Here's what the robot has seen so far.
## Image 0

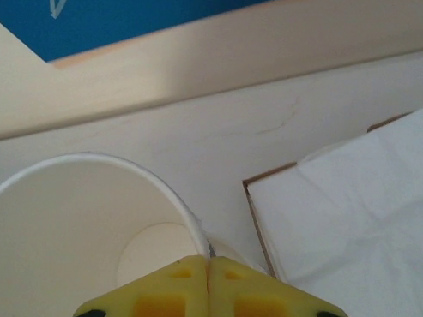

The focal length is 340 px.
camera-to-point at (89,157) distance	10.3 cm
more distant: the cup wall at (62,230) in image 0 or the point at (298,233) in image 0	The point at (298,233) in image 0
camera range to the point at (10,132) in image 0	58.3 cm
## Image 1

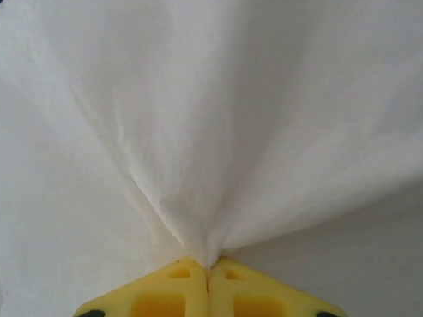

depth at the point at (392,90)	9.5 cm
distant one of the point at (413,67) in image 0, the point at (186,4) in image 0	The point at (413,67) in image 0
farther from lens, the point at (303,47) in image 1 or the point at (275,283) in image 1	The point at (303,47) in image 1
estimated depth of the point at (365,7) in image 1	9.7 cm
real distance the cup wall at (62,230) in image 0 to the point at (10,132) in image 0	54.4 cm
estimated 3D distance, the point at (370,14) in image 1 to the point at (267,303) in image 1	8.4 cm
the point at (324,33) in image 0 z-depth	40.3 cm
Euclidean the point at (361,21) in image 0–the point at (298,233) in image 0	25.5 cm
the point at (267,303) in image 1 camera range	7.2 cm
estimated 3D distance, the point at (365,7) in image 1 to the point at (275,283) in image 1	8.1 cm
